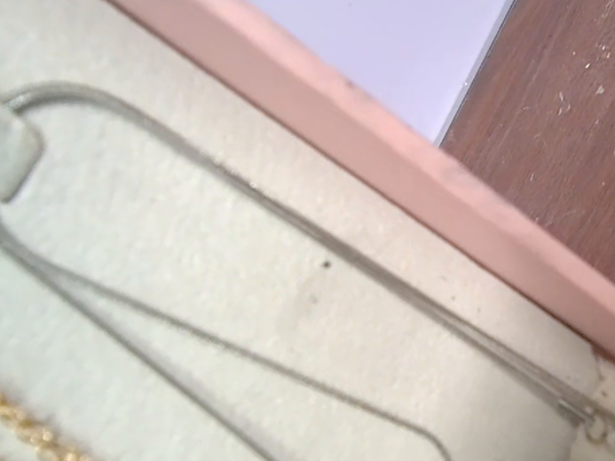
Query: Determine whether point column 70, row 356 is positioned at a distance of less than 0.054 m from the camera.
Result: No.
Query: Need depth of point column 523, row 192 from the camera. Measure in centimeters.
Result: 34.2 cm.
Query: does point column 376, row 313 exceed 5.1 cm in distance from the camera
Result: Yes.
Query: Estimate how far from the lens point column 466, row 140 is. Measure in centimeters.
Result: 43.6 cm.
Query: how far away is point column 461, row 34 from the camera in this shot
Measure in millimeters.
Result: 515 mm.
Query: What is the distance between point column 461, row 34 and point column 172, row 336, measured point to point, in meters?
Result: 0.483 m.
